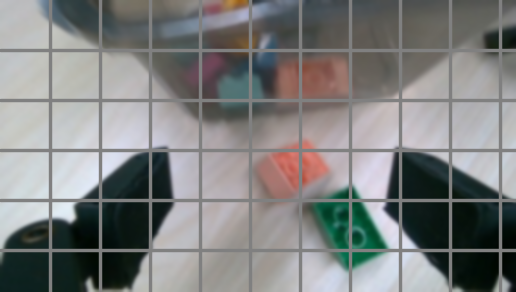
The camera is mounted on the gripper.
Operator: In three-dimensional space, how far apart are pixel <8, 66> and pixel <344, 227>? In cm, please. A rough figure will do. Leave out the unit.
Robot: 32
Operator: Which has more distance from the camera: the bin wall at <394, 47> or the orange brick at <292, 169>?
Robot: orange brick
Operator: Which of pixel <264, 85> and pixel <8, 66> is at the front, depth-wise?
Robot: pixel <264, 85>
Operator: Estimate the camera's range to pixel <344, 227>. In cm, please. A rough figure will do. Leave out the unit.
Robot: 19
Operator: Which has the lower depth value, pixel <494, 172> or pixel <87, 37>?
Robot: pixel <87, 37>
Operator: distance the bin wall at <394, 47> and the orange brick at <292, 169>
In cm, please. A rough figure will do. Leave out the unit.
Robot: 10
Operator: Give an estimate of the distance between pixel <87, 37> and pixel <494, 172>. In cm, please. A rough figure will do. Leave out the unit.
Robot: 28
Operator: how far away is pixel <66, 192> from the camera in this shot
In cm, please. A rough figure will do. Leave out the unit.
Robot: 21
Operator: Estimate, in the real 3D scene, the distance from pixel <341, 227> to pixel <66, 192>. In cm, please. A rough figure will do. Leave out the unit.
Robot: 21
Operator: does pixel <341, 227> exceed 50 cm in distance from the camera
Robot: Nope.
